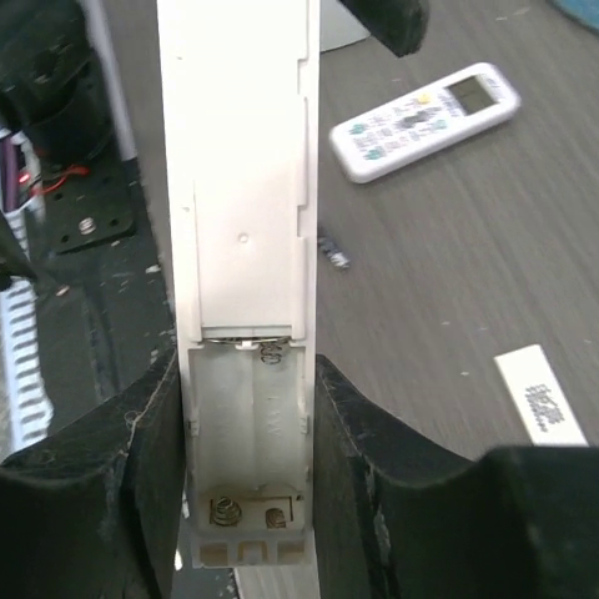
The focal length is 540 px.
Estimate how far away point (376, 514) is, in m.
0.061
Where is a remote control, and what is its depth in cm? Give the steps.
Location: (471, 100)
Edges: (339, 159), (509, 84)
Span in the image = √((509 - 339)² + (159 - 84)²) = 186 px
Real span ≈ 13.4 cm
Distance = focal length · real span / span in the image = 540 · 13.4 / 186 = 38.9 cm
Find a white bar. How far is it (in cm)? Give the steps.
Location: (537, 393)
Edges: (518, 412), (562, 391)
Span in the image = √((562 - 518)² + (412 - 391)²) = 49 px
Real span ≈ 3.0 cm
Distance = focal length · real span / span in the image = 540 · 3.0 / 49 = 33.1 cm
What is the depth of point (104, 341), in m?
0.385
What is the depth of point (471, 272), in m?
0.362
